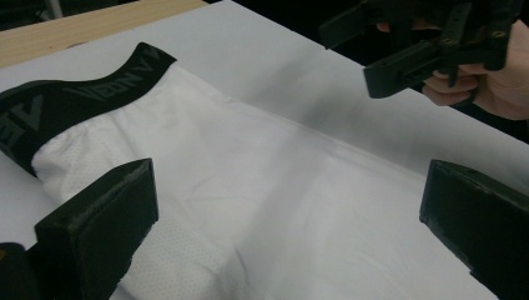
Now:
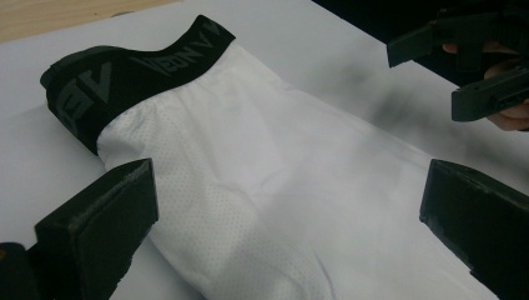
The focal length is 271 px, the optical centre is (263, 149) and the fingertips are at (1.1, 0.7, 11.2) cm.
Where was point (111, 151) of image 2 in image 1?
[48, 172]
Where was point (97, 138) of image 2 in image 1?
[31, 161]
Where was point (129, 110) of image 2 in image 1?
[59, 135]
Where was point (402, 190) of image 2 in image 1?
[329, 185]
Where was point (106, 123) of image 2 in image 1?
[37, 148]
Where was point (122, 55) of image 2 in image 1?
[55, 87]
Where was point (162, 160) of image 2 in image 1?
[89, 176]
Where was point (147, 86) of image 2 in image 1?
[79, 113]
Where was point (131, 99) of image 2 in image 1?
[62, 125]
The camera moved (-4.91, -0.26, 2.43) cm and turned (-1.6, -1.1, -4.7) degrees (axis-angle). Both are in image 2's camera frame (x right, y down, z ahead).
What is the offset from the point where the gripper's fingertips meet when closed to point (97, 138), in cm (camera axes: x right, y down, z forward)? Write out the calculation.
Same point in image 1: (31, 161)
Lens distortion: small
Without the rotation = (31, 161) rotated by (1.6, 1.1, 4.7) degrees = (40, 135)
Disparity in x = 40 − 97 = -57 px
Pixels from centre = 40 − 263 = -223 px
Depth = (focal length × move right − pixels from centre × move ahead) ÷ disparity = (271 × (-4.91) − (-223) × 2.43) ÷ (-57) = (-1330.61 − (-541.89)) ÷ (-57) = -788.72 ÷ (-57) = 13.8 cm
Right of the camera = (x − centre x) × depth ÷ focal length = (97 − 263) × 13.8 ÷ 271 = -8.5 cm
Down from the camera = (y − centre y) × depth ÷ focal length = (138 − 149) × 13.8 ÷ 271 = -0.6 cm
From the fingertips = (right, down, depth) − fingertips = (-8.5, -0.6, 13.8) − (1.1, 0.7, 11.2) = (-9.6, -1.3, 2.6) cm
Between the fingers? no
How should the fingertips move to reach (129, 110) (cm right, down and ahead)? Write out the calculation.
Same point in image 1: (59, 135)
Lens distortion: small
Without the rotation = (59, 135) rotated by (1.6, 1.1, 4.7) degrees = (69, 111)
Disparity in x = 69 − 129 = -60 px
Pixels from centre = 69 − 263 = -194 px
Depth = (focal length × move right − pixels from centre × move ahead) ÷ disparity = (271 × (-4.91) − (-194) × 2.43) ÷ (-60) = (-1330.61 − (-471.42)) ÷ (-60) = -859.19 ÷ (-60) = 14.3 cm
Right of the camera = (x − centre x) × depth ÷ focal length = (129 − 263) × 14.3 ÷ 271 = -7.1 cm
Down from the camera = (y − centre y) × depth ÷ focal length = (110 − 149) × 14.3 ÷ 271 = -2.1 cm
From the fingertips = (right, down, depth) − fingertips = (-7.1, -2.1, 14.3) − (1.1, 0.7, 11.2) = (-8.2, -2.8, 3.1) cm
Between the fingers? no
